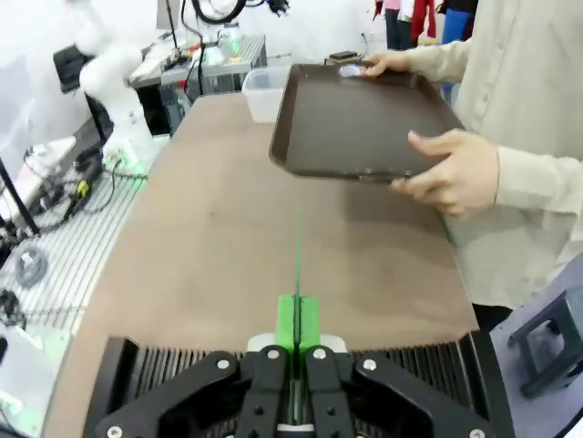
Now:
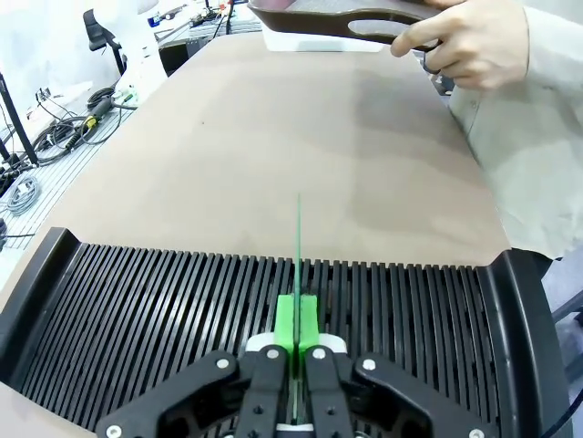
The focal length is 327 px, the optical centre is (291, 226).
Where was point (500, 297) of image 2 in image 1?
[466, 364]
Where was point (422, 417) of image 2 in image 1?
on the gripper
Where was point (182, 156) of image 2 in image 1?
[203, 253]
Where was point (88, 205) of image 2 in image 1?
[126, 303]
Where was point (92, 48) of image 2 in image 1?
[64, 90]
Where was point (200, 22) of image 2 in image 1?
[171, 65]
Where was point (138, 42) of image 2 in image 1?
[125, 108]
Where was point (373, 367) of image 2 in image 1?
on the gripper
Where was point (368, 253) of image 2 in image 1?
[371, 338]
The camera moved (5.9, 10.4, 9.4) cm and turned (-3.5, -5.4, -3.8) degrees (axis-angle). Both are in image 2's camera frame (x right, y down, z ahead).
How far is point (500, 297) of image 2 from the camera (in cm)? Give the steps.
Match in image 1: (466, 364)
Lens distortion: too large to triangulate
Depth by eye ≈ 22.7 cm
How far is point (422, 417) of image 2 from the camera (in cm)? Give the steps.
Match in image 1: it moves with the camera, so can't triangulate
Depth by eye ≈ 8.7 cm
